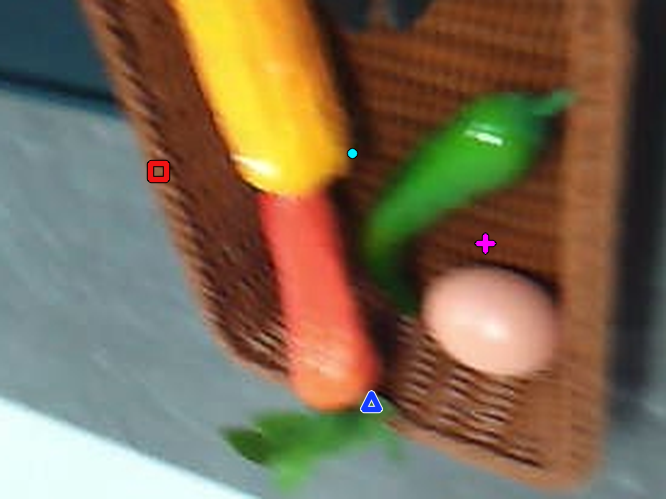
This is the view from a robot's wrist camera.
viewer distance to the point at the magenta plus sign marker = 0.457 meters
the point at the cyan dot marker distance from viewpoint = 0.458 meters
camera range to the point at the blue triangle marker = 0.493 meters
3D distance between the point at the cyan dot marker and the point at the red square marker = 0.080 meters
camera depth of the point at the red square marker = 0.448 meters
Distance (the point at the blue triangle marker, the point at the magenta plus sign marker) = 0.092 meters
